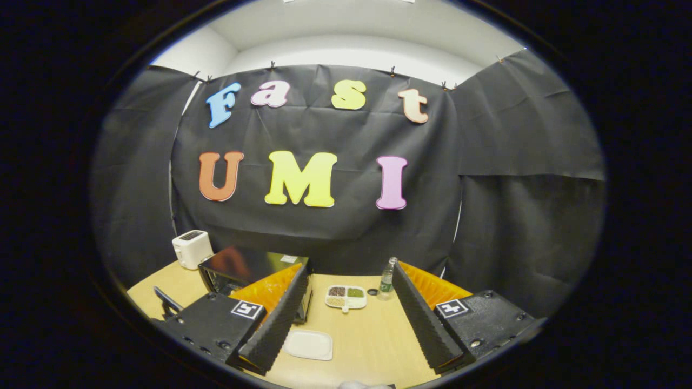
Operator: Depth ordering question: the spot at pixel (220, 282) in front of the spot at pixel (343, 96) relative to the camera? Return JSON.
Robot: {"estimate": true}
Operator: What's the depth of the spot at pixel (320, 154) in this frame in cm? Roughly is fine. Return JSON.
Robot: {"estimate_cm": 81}
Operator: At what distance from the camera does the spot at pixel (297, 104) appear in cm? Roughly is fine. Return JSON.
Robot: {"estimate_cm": 76}
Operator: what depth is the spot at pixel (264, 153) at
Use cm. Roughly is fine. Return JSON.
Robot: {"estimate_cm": 77}
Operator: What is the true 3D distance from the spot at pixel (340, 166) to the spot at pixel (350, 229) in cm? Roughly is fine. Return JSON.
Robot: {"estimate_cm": 35}
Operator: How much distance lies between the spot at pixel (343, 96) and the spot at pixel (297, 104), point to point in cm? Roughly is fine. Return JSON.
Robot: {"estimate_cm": 26}
